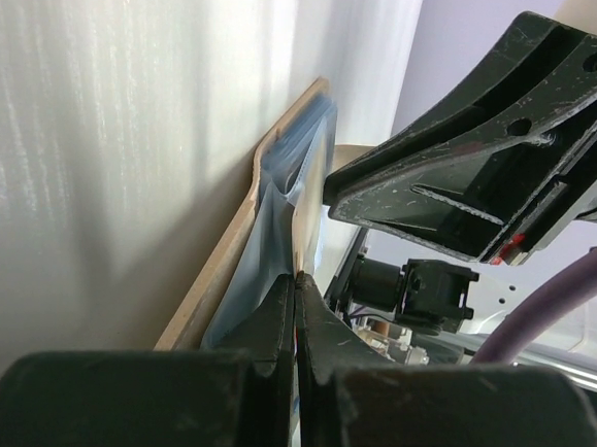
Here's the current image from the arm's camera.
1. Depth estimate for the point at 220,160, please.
10.7cm
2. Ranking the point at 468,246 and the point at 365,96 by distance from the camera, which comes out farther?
the point at 365,96
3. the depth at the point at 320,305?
10.9cm
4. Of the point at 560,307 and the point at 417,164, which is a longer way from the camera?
the point at 417,164
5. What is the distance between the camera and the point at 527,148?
17.6cm
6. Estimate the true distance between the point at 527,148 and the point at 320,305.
12.8cm
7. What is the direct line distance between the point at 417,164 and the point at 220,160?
9.3cm
